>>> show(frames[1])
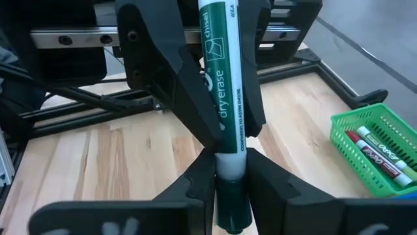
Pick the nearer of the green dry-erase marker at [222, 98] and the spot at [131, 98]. the green dry-erase marker at [222, 98]
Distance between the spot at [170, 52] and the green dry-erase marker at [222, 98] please roughly 3.3 centimetres
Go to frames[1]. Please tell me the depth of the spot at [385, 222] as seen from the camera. roughly 3.6 centimetres
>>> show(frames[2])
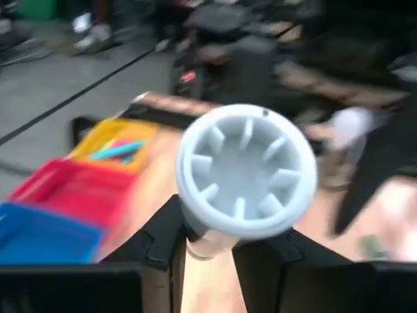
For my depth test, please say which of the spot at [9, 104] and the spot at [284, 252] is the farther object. the spot at [9, 104]
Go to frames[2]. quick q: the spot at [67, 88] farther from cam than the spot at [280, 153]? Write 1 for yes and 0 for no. 1
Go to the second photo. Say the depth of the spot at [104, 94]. roughly 291.4 centimetres
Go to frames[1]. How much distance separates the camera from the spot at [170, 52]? roughly 9.9 centimetres
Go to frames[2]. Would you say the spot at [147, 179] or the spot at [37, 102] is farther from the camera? the spot at [37, 102]
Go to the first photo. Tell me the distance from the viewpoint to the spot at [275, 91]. roughly 52.0 centimetres
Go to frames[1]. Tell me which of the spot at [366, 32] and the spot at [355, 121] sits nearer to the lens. the spot at [355, 121]
